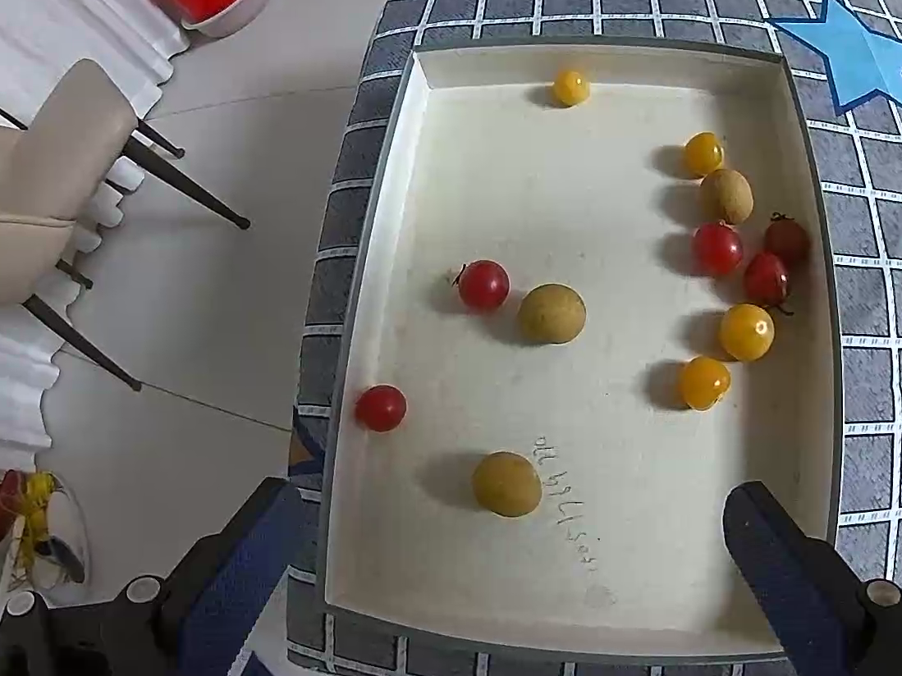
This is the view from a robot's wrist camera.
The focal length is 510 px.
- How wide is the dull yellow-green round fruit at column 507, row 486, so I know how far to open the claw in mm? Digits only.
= 27
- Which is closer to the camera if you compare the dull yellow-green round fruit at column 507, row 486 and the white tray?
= dull yellow-green round fruit
